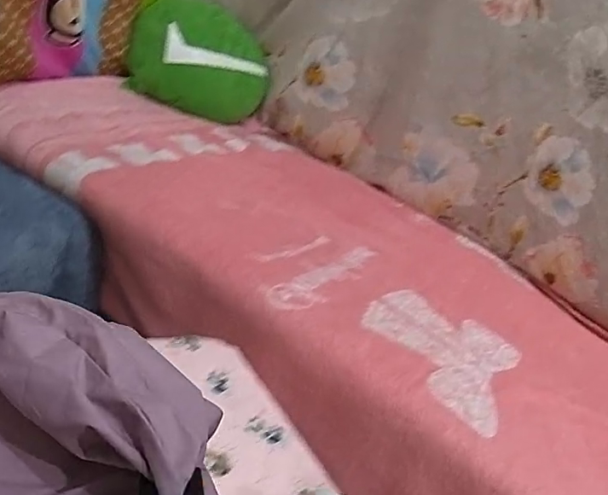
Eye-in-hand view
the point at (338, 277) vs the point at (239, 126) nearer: the point at (338, 277)
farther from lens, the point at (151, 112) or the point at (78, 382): the point at (151, 112)
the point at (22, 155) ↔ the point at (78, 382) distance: 30 inches
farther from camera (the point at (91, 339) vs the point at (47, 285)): the point at (47, 285)
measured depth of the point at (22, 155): 30 inches
